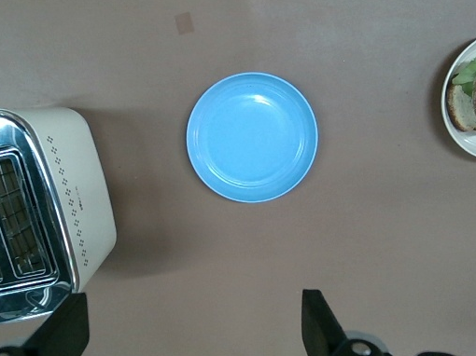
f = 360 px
Question: How far sideways must you move the gripper to be aligned with the blue plate @ <251, 132>? Tell me briefly.
Answer: Around 2.3 in to the right.

Question: To get my fingers lined up with the toaster @ <15, 204>, which way and how far do I move sideways? Tell me briefly.
Answer: Should be 9.1 in to the left.

Question: need the TCP aimed at the blue plate @ <251, 132>, camera frame up or down? Tell me briefly.
Answer: Nudge it up.

Question: Along the line the hand is pointing, how far ahead of the fingertips does the blue plate @ <251, 132> lie? Tell me briefly.
Answer: It's 15.9 in.

Question: Going 14 in along the direction the fingers point: short of the toaster @ <15, 204> still?
Answer: no

